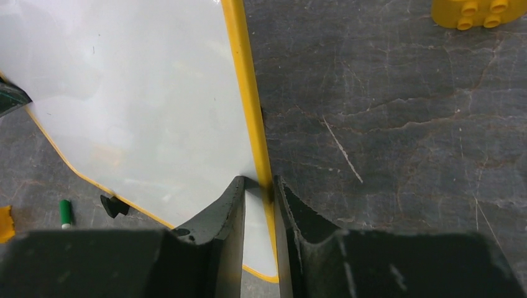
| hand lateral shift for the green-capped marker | Left 0.290 metres. |
